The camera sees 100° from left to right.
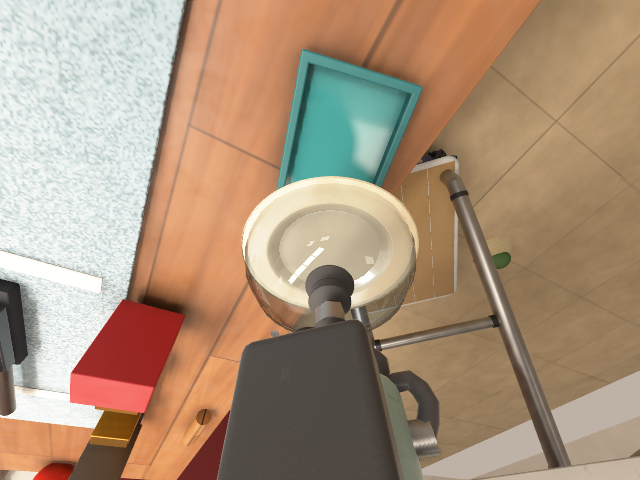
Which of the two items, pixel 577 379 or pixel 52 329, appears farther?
pixel 577 379

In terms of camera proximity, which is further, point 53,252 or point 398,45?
point 53,252

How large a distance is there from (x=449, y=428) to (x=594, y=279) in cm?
213.5

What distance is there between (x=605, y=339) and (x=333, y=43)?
2.79 m

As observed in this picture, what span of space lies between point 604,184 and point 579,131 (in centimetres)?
33.4

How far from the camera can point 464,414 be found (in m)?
2.58

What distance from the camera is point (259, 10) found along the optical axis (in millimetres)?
207

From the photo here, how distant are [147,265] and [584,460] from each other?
4.94 meters

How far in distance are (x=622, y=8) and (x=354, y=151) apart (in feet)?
3.96

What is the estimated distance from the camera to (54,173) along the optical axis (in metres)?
0.27

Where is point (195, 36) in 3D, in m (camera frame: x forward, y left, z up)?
(0.214, 0.099, 0.162)

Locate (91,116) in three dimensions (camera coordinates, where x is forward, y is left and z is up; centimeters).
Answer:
(23.7, 20.1, 10.9)

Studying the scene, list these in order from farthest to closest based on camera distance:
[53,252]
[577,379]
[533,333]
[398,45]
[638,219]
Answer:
[577,379]
[533,333]
[638,219]
[53,252]
[398,45]

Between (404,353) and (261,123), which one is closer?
(261,123)

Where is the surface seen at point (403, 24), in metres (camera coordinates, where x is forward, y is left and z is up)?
(0.216, -0.067, 0.173)

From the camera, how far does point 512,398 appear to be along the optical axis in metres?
2.42

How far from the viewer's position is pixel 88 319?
0.39 m

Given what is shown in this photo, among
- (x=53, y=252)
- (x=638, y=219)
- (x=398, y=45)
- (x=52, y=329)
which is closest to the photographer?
(x=398, y=45)

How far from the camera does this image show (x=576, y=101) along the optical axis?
3.167 ft

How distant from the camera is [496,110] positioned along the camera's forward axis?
3.179 ft

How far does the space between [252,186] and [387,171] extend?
0.14 metres

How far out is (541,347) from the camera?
6.359ft

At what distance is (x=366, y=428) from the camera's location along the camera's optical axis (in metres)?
0.05
